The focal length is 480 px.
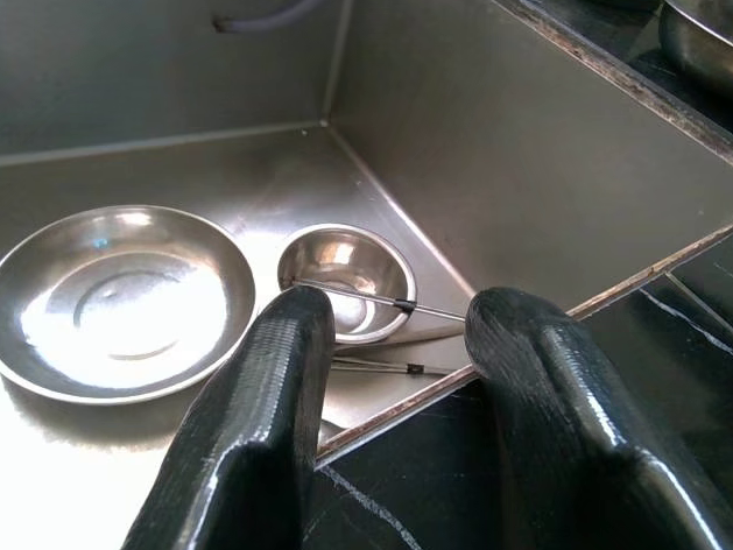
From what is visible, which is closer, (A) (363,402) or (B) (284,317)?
(B) (284,317)

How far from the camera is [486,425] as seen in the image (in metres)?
0.096

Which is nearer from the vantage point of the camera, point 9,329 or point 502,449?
point 502,449

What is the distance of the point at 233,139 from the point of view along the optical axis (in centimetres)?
52.8

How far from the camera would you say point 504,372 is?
8.2cm

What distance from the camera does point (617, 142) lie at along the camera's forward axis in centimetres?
31.7

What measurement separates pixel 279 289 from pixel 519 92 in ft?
0.808

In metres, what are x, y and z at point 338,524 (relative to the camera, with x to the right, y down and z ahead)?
(-0.005, 0.042, 0.078)

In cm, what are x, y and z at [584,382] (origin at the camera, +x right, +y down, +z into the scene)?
(2.9, 1.5, 6.3)

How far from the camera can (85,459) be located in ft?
0.976

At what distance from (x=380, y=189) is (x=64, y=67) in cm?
31.2

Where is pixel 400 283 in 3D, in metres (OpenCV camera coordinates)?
(0.031, 0.008, 0.420)

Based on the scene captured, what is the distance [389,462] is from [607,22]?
1.261 ft

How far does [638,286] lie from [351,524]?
0.103 metres

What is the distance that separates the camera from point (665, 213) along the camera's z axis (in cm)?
30.5

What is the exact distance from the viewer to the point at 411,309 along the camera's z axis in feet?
1.315

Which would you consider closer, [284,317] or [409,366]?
[284,317]

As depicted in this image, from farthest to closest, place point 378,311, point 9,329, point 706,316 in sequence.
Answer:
point 378,311
point 9,329
point 706,316

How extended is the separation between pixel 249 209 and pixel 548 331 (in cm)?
43.0

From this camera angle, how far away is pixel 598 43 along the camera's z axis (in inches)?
12.47

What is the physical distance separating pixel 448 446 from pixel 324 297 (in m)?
0.038

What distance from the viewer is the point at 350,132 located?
54.8 centimetres

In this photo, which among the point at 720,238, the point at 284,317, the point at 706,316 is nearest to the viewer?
the point at 284,317
